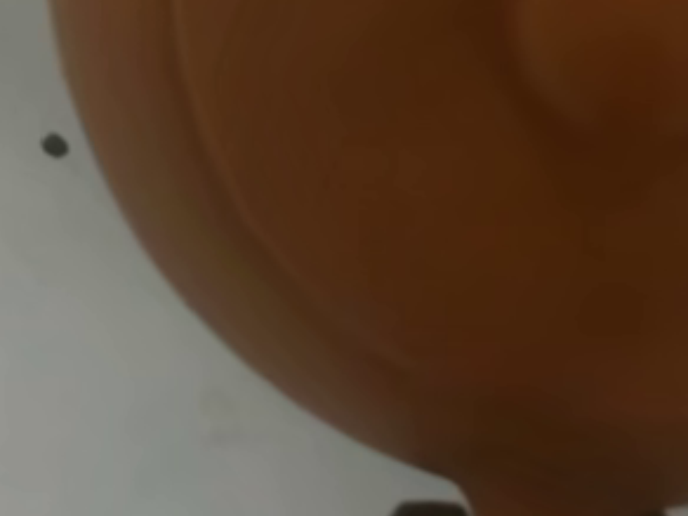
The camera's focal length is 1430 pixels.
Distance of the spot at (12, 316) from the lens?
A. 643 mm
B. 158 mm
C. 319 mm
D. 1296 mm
B. 158 mm
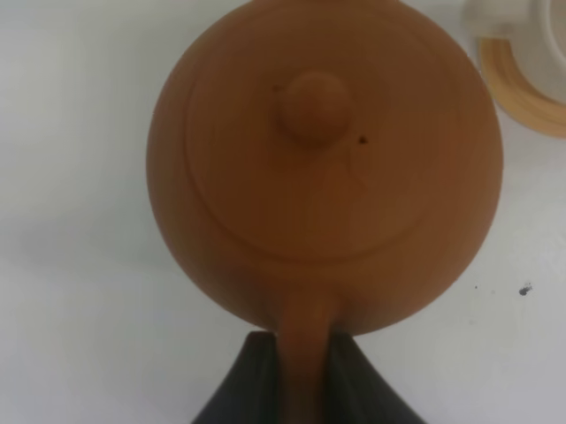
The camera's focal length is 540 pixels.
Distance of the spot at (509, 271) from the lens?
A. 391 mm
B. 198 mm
B. 198 mm
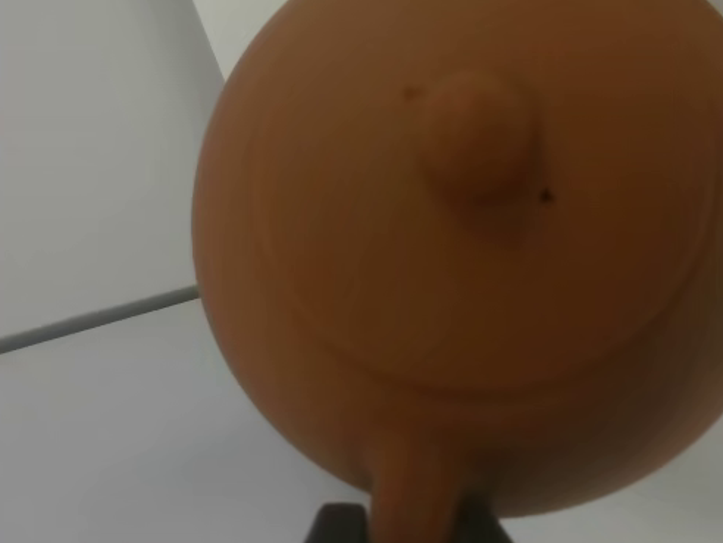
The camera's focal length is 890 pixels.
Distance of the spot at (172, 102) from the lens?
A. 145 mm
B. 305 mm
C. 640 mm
B. 305 mm
